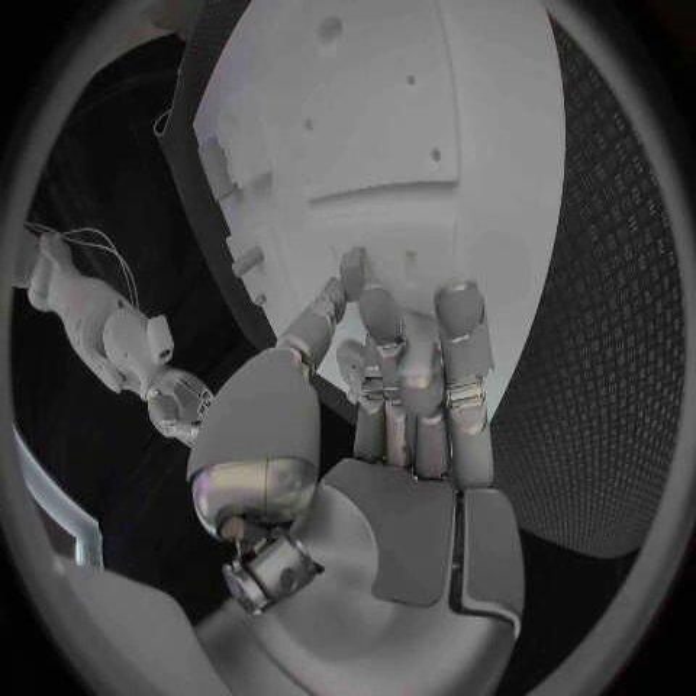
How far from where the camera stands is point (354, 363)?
21.0cm

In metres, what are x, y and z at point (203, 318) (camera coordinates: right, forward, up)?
(-0.837, 0.935, 0.143)

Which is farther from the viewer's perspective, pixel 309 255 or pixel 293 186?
pixel 309 255

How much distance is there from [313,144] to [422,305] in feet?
0.372

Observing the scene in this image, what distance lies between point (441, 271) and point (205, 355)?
130.8 centimetres

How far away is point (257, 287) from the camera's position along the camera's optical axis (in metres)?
0.276

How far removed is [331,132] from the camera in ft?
0.299

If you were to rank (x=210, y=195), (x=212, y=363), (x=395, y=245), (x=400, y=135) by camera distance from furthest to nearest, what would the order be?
(x=212, y=363) → (x=210, y=195) → (x=395, y=245) → (x=400, y=135)

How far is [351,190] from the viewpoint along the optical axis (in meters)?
0.116

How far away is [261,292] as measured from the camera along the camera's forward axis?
0.275 meters

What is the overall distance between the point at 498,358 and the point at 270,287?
26.3cm

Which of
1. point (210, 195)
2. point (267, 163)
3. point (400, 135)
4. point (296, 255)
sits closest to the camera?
point (400, 135)

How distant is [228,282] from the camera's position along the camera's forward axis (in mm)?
437

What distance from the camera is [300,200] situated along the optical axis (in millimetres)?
146

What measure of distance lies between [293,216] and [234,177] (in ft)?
0.315

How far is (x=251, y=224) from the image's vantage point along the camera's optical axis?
214 millimetres

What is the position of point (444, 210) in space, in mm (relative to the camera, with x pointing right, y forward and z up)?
(50, 89, 60)

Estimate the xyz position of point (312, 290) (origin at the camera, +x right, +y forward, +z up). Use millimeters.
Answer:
(-42, 211, 52)

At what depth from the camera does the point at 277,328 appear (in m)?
0.323

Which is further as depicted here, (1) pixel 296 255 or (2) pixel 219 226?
(2) pixel 219 226

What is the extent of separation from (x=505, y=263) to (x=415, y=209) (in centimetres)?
5.6

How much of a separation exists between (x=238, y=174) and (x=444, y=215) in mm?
186

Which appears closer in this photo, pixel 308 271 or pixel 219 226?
pixel 308 271
